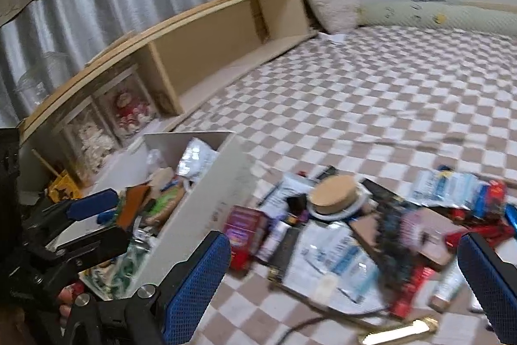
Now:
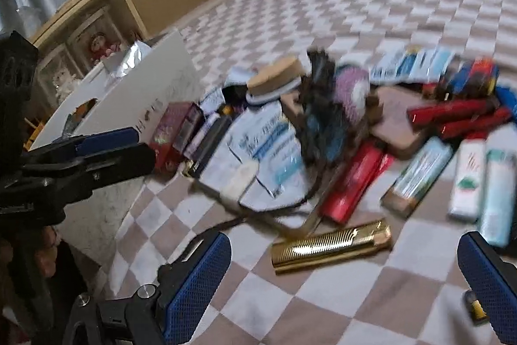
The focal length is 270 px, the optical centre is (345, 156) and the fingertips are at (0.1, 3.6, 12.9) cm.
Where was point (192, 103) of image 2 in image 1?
[262, 212]
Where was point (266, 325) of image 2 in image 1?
out of view
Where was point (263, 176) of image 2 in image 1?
[345, 287]
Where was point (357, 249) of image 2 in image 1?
[416, 335]
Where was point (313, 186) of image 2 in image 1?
[391, 301]
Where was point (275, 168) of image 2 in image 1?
[355, 283]
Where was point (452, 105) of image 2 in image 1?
[474, 229]
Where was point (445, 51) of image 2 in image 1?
[468, 175]
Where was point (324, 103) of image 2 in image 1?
[398, 247]
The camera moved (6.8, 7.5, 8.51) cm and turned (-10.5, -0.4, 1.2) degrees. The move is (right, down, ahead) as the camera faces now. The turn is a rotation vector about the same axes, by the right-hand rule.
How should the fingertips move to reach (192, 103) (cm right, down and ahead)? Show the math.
Match in image 1: (262, 212)
Lens distortion: too large to triangulate
Depth: about 26.9 cm
Right of the camera: about -17.5 cm
Down from the camera: about -6.1 cm
From the fingertips = (right, down, depth) - fingertips = (-17.5, -6.1, 26.9) - (0.1, 3.6, 12.9) = (-17.6, -9.7, 14.0) cm
Is that point where the fingertips would close? no
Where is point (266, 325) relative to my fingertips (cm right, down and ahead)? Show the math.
Match in image 1: out of view, so can't triangulate
Depth: about 13.6 cm
Right of the camera: about -4.8 cm
Down from the camera: about 10.3 cm
From the fingertips = (right, down, depth) - fingertips = (-4.8, 10.3, 13.6) - (0.1, 3.6, 12.9) = (-4.9, 6.7, 0.7) cm
Is that point where the fingertips would close? no
